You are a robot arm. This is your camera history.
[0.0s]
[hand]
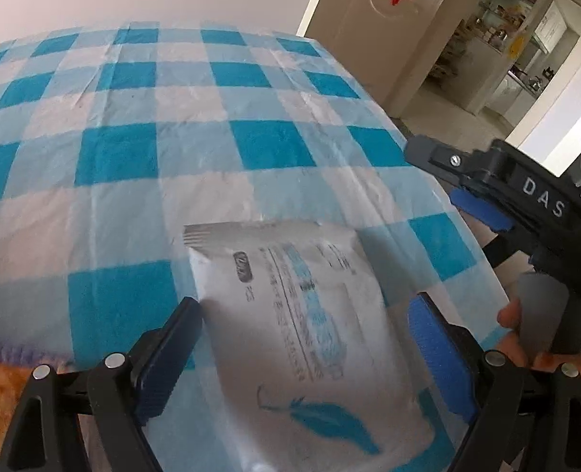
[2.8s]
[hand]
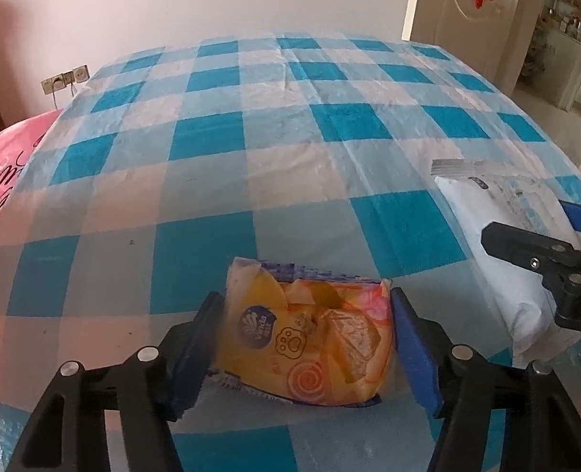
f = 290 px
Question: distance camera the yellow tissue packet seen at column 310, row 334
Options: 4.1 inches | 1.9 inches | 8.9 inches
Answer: 4.1 inches

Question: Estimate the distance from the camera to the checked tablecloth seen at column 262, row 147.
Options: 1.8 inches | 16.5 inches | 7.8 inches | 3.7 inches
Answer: 7.8 inches

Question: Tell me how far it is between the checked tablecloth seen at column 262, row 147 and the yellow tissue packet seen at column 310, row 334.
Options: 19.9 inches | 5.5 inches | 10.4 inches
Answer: 5.5 inches

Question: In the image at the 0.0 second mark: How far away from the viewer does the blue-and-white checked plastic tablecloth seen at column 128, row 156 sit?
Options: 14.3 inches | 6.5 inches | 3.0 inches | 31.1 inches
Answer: 6.5 inches

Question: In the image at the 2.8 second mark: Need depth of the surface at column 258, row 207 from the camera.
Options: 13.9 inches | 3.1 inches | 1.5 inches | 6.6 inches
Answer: 6.6 inches

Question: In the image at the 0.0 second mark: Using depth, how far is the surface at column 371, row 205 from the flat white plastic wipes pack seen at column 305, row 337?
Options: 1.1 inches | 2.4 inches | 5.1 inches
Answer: 5.1 inches

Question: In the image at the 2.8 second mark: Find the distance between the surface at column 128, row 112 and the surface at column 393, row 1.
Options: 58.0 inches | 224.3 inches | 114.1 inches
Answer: 58.0 inches

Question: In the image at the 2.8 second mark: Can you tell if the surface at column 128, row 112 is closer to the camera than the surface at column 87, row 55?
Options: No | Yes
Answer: Yes

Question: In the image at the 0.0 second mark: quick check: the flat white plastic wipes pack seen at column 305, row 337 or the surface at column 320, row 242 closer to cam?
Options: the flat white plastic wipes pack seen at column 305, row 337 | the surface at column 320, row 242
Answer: the flat white plastic wipes pack seen at column 305, row 337

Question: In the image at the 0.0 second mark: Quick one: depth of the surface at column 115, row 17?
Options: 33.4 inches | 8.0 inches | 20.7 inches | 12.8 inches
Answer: 33.4 inches

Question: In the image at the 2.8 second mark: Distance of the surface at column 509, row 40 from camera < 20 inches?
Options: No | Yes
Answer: No

